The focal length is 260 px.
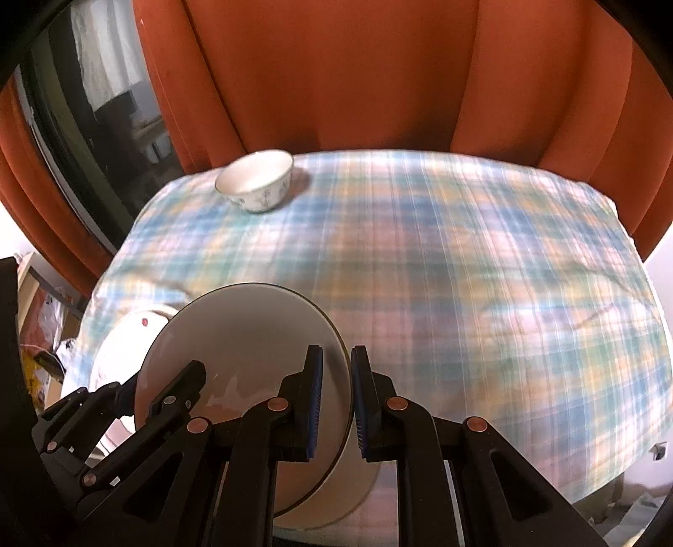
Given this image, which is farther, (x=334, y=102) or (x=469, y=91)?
(x=334, y=102)

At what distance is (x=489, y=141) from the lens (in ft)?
1.277

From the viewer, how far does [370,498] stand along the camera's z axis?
172 mm

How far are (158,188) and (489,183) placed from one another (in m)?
1.721

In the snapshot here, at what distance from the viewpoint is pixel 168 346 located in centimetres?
13.1

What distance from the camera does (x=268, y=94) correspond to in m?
0.362

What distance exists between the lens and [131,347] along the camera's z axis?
0.238 meters

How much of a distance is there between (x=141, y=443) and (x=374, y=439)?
0.273ft

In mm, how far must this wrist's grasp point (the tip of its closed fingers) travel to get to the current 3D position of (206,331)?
82

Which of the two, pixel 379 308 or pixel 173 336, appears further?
pixel 379 308

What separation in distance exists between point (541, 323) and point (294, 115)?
0.520m

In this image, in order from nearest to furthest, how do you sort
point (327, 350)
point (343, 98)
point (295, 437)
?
point (295, 437)
point (327, 350)
point (343, 98)

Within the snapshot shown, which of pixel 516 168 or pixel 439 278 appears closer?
pixel 439 278

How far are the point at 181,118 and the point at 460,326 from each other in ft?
2.103

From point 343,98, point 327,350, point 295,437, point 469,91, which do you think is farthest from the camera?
point 343,98

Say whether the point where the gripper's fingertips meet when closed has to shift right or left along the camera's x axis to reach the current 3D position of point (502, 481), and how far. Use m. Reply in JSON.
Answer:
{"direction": "right", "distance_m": 0.047}

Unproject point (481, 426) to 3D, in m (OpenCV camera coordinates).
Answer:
(0.046, 0.043, 0.064)

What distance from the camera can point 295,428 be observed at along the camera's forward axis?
0.234 ft

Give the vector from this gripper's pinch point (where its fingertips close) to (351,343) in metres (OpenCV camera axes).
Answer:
(0.016, 0.019, 0.132)

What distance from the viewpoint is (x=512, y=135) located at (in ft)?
1.205

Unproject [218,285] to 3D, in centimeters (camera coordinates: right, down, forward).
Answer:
(-15.2, -0.3, 31.7)

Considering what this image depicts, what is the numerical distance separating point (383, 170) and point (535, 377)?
40.1 cm

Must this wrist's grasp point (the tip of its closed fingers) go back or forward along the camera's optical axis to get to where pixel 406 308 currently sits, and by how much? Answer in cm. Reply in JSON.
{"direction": "forward", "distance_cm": 14.7}

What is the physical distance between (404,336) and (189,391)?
206 mm

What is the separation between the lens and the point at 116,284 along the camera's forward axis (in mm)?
342

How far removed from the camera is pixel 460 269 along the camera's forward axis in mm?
297

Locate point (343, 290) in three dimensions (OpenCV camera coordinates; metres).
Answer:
(0.010, 0.002, 0.297)
